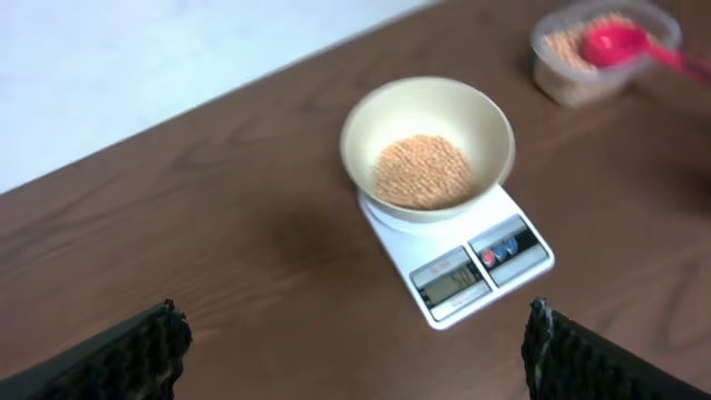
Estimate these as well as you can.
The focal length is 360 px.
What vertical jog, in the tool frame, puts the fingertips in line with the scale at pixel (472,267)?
6.3 inches down
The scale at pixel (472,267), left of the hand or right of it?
Right
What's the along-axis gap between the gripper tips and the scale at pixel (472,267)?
9.6 inches
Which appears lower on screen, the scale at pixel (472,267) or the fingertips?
The fingertips
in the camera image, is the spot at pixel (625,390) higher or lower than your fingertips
Lower
